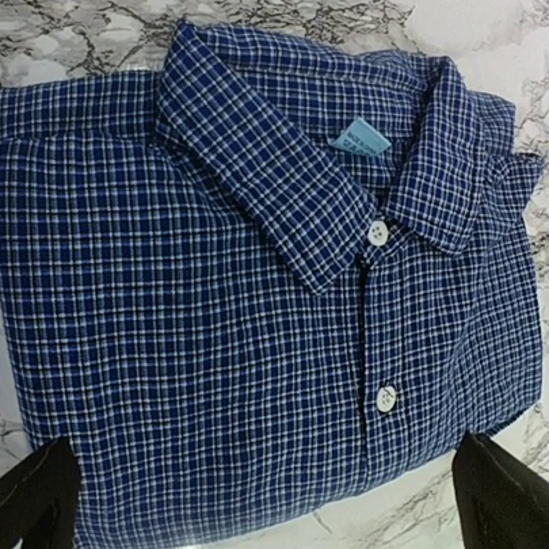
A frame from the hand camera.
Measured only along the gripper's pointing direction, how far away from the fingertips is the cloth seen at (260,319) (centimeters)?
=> Roughly 8.9 centimeters
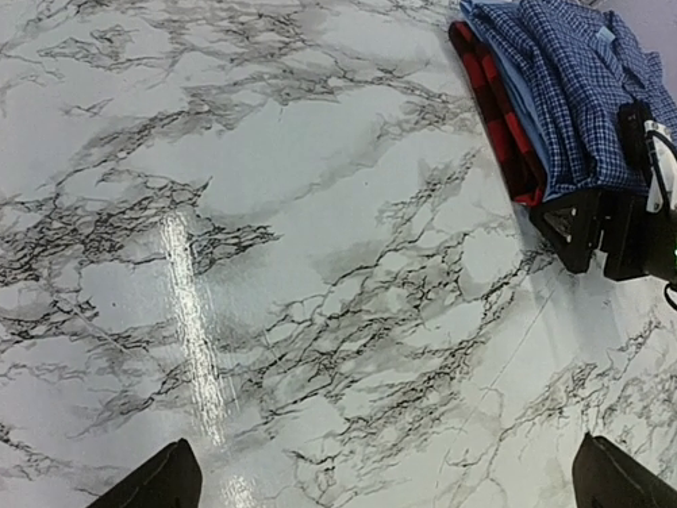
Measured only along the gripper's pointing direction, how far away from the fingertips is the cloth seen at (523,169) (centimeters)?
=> Roughly 31.7 centimeters
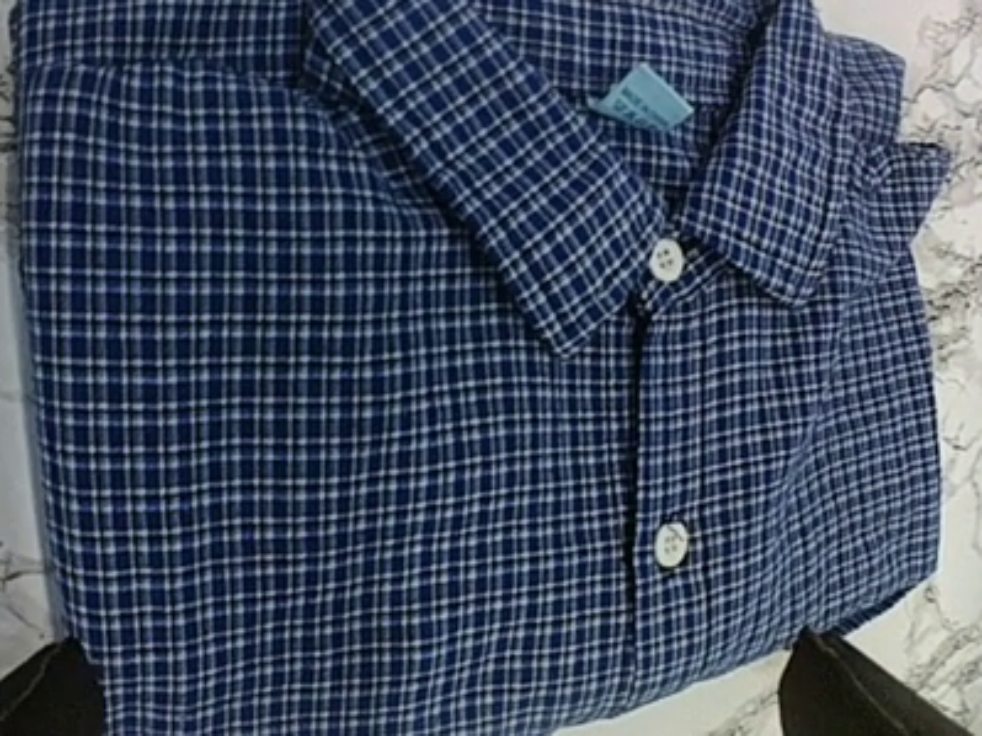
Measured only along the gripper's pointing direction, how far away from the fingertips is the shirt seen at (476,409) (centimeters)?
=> Roughly 10.2 centimeters
